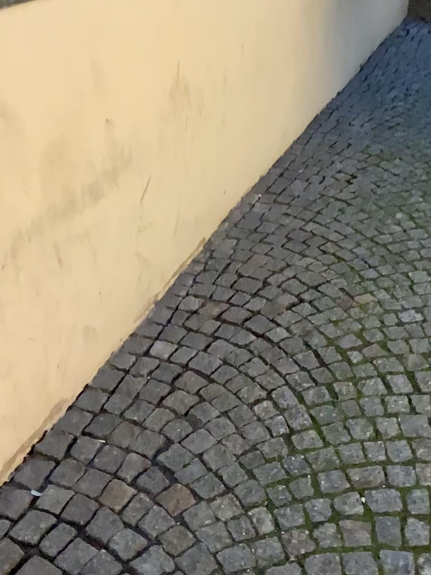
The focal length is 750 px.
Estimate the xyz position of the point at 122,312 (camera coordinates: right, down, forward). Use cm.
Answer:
(-23, 6, 188)

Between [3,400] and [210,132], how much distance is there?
1.14 m

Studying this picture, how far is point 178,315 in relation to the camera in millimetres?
1981

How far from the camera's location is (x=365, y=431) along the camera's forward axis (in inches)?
61.2

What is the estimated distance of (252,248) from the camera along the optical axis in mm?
2290

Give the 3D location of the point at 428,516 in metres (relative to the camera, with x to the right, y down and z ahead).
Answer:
(0.38, 0.41, 1.36)

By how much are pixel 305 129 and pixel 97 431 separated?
1.97 metres

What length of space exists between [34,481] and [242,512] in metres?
0.40

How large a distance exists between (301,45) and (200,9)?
1.05 m

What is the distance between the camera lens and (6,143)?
1.36m

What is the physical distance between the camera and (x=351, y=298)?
6.62ft

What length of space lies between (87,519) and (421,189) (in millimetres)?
1737

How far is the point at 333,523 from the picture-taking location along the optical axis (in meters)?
1.36

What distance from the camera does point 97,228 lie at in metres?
1.71

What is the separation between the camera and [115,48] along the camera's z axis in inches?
66.1

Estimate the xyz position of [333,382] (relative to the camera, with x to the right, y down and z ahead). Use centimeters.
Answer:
(27, 21, 170)

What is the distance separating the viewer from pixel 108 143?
1707 millimetres

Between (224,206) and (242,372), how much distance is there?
861 millimetres
